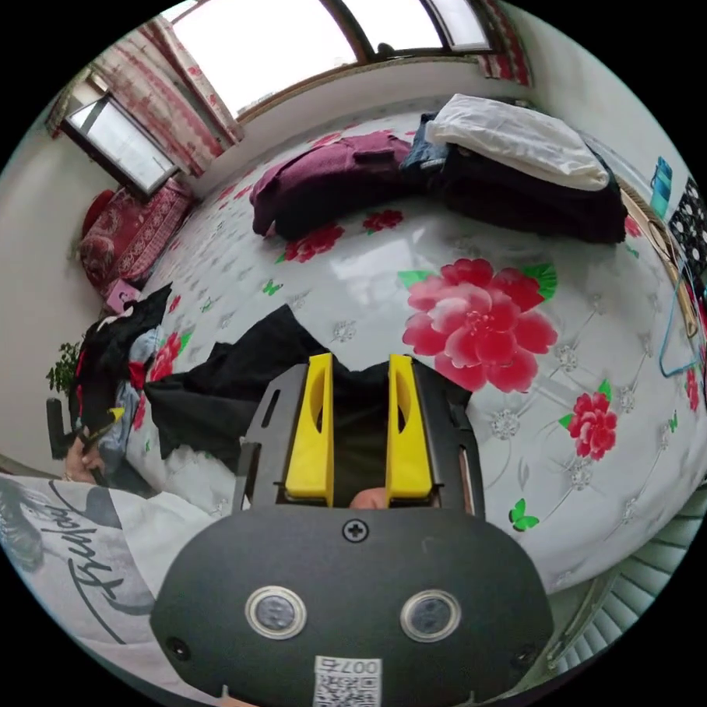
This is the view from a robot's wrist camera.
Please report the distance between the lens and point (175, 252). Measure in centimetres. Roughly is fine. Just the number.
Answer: 125
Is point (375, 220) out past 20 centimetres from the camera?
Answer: Yes
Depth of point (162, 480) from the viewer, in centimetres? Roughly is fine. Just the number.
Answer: 40
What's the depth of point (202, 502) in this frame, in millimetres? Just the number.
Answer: 336
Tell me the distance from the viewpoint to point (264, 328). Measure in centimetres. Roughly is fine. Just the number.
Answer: 43
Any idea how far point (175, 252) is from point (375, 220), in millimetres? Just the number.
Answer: 1670
